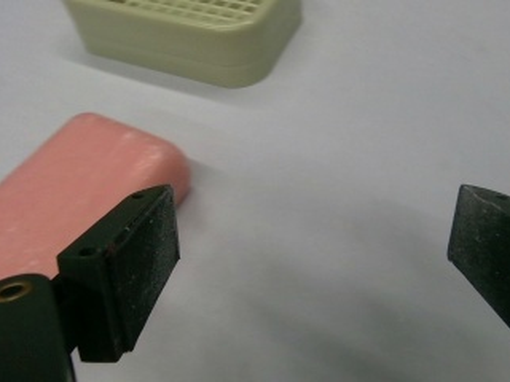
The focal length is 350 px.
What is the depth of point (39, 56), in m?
0.21
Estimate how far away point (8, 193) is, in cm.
11.9
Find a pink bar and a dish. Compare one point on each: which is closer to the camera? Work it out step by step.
Pink bar: at (59, 198), depth ≈ 11.8 cm
Dish: at (187, 37), depth ≈ 16.9 cm
Compare the depths: 11.8 < 16.9
Closer to the camera: pink bar
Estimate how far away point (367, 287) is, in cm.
12.7
